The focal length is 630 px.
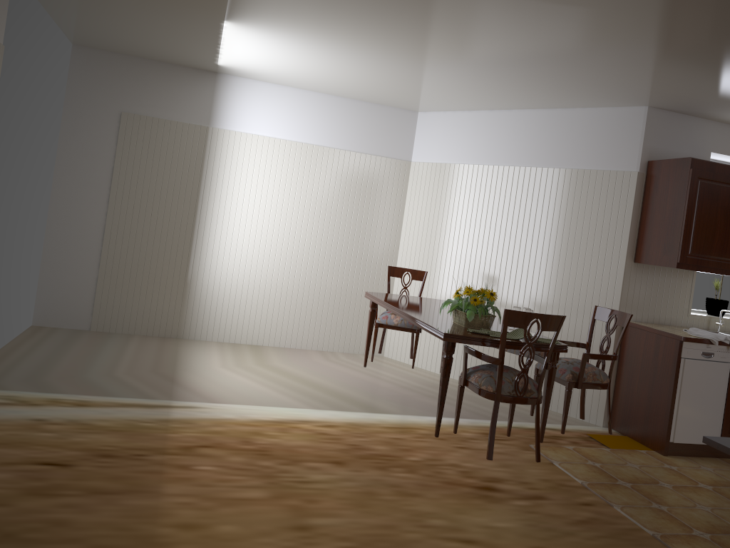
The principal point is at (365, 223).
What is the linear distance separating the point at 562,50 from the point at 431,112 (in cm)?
247

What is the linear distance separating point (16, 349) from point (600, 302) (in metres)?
4.39

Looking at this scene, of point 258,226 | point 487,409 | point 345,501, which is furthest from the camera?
point 258,226

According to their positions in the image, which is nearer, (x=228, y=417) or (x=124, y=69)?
(x=228, y=417)

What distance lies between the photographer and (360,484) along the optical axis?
308 centimetres

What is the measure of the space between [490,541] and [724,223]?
299 centimetres

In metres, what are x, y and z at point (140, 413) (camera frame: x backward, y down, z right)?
(-3.63, 1.09, -1.30)

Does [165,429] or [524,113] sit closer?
[165,429]

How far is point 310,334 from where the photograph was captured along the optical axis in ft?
19.9

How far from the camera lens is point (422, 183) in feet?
20.2

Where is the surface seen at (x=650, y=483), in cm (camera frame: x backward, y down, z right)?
(-364, 150, 165)

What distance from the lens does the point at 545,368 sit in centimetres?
318

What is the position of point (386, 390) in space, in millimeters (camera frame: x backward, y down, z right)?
(-4932, 1307, 165)

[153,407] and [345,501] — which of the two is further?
[153,407]

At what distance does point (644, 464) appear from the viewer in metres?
3.98

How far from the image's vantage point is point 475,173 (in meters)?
5.74

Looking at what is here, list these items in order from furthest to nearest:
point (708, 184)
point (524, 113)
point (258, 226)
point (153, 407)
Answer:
point (258, 226) > point (524, 113) > point (708, 184) > point (153, 407)

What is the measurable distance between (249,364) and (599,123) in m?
3.42

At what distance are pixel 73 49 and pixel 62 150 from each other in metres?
0.87

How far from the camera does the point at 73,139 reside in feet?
17.9

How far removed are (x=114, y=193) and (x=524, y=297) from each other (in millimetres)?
3671

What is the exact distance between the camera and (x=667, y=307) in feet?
16.0

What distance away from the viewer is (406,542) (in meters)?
2.56
